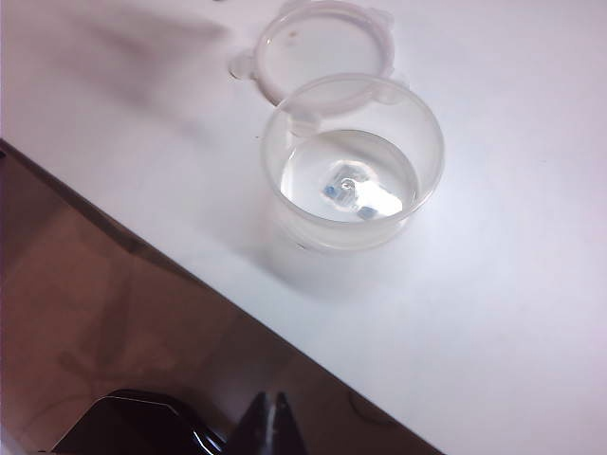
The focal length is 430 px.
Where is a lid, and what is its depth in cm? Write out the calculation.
Position in the image: (315, 40)
Edge pixels: (230, 66), (390, 26)
Apparent size = sqrt((390 - 230)^2 + (66 - 26)^2) = 165 px
Physical size: about 19.6 cm
Depth = focal length * physical size / apparent size = 430 * 19.6 / 165 = 51.1 cm
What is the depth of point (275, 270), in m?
0.404
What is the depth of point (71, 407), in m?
1.084
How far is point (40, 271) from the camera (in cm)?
122.8
